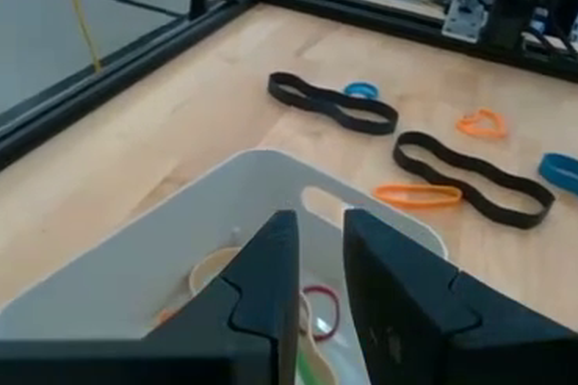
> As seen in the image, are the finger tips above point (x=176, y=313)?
yes
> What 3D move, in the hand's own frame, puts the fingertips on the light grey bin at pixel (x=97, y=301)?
97 mm left, 109 mm down and 113 mm forward
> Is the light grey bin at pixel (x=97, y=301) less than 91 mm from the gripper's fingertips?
no
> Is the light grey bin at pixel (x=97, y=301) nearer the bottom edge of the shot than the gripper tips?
yes
